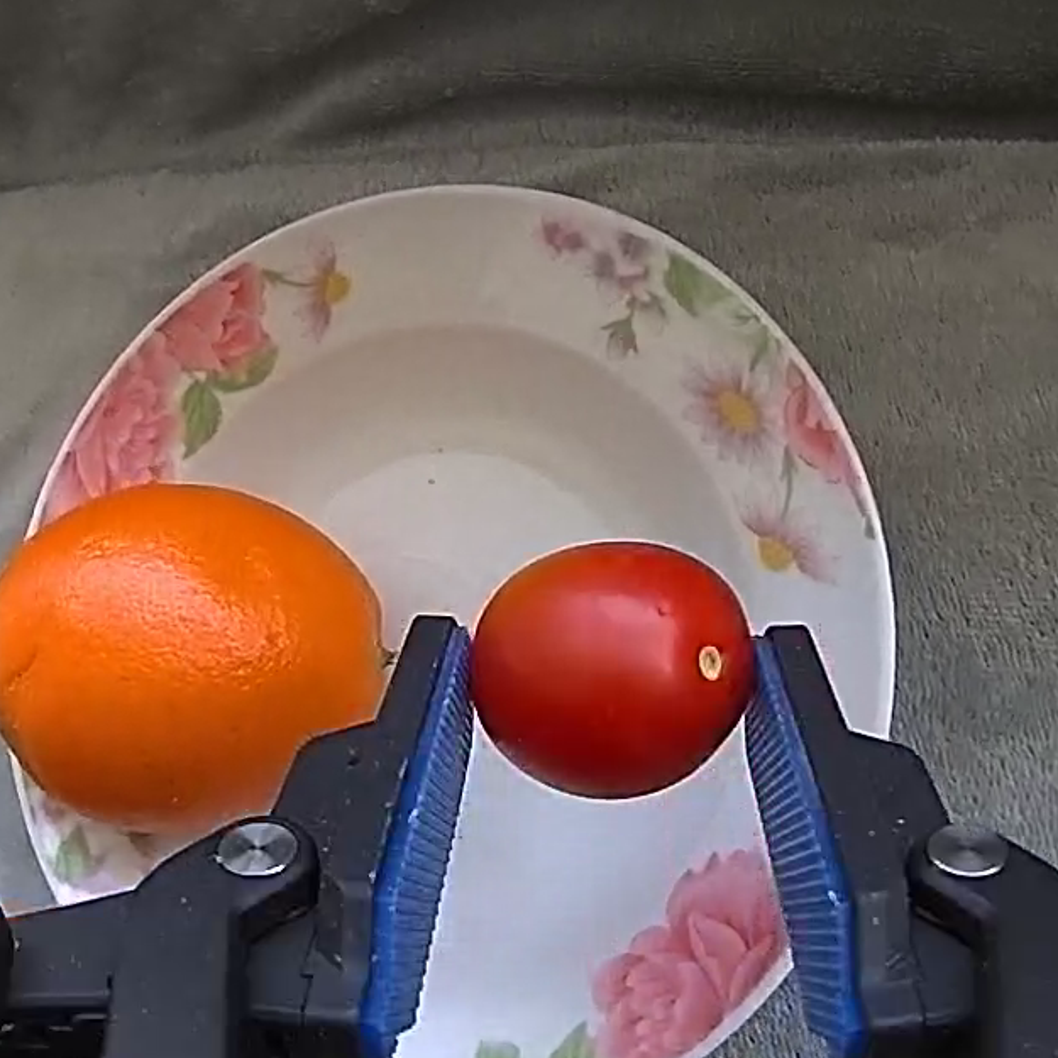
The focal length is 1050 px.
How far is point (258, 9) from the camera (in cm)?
24.4
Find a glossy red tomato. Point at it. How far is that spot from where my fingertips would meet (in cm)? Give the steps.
Where the fingertips would meet: pixel (605, 675), depth ~ 12.9 cm
Glossy red tomato: pixel (613, 652), depth ~ 10.8 cm
Forward = object depth - fingertip depth = 10.8 - 12.9 = -2.1 cm
Right of the fingertips ~ 0.1 cm
Down from the fingertips ~ -0.9 cm
Total distance = sqrt(forward**2 + right**2 + down**2) = sqrt((-2.1)**2 + 0.1**2 + (-0.9)**2) = 2.3 cm
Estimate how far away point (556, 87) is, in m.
0.246
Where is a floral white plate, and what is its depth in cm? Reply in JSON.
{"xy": [464, 378], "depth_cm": 20.9}
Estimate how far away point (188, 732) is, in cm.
14.9
